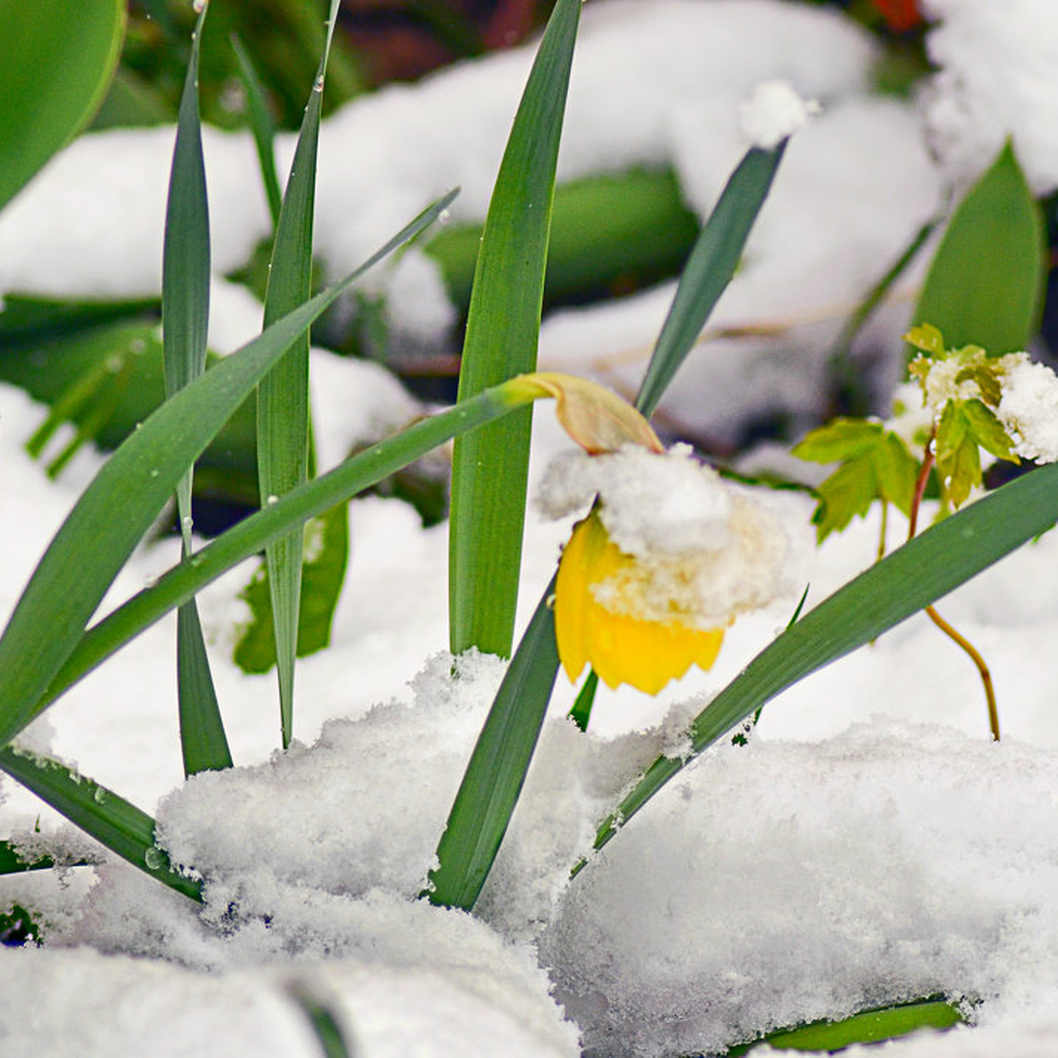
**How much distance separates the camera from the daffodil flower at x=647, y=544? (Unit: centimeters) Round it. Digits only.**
23

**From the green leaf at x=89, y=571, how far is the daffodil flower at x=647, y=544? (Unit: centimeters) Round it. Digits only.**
9

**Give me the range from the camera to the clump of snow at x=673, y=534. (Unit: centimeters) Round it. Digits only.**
22

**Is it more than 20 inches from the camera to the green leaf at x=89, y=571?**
no

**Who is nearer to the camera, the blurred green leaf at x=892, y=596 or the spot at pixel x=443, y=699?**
blurred green leaf at x=892, y=596

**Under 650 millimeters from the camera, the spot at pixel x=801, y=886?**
yes

